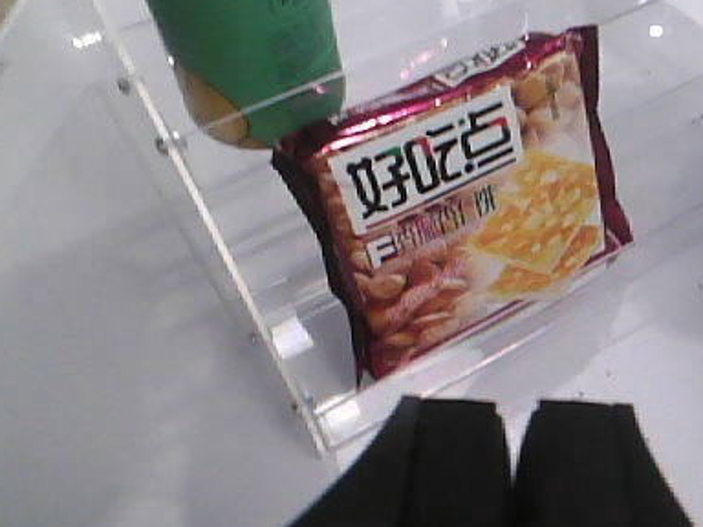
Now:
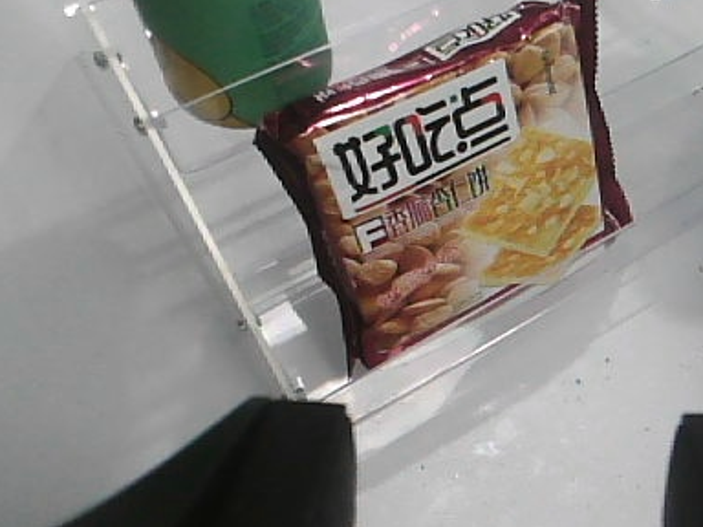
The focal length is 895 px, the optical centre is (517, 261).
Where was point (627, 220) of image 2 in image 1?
[627, 240]
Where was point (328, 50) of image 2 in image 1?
[342, 77]
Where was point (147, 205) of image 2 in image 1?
[163, 226]
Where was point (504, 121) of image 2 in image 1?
[509, 144]
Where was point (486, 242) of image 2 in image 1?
[491, 259]
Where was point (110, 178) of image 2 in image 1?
[127, 200]
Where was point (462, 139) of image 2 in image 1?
[469, 161]
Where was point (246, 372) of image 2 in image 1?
[257, 383]
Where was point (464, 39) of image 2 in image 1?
[471, 67]
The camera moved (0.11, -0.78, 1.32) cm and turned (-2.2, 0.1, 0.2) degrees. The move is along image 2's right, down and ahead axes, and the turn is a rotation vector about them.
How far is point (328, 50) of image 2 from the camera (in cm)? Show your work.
Match in image 1: (342, 77)
Lens distortion: small
Without the rotation = (342, 77) rotated by (2.2, -0.1, -0.2) degrees = (338, 41)
Disparity in x = 338 - 328 = 10 px
Pixels from centre = 338 - 517 = -179 px
Depth = (focal length * move right - pixels from centre * move ahead) / disparity = (895 * 0.11 - (-179) * 1.32) / 10 = (98.45 - (-236.28)) / 10 = 334.73 / 10 = 33.5 cm
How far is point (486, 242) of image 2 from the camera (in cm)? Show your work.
Match in image 1: (491, 259)
Lens distortion: small
Without the rotation = (491, 259) rotated by (2.2, -0.1, -0.2) degrees = (489, 225)
Disparity in y = 225 - 242 = -17 px
Pixels from centre = 225 - 261 = -36 px
Depth = (focal length * move down - pixels from centre * move ahead) / disparity = (895 * (-0.78) - (-36) * 1.32) / (-17) = (-698.1 - (-47.52)) / (-17) = -650.58 / (-17) = 38.3 cm
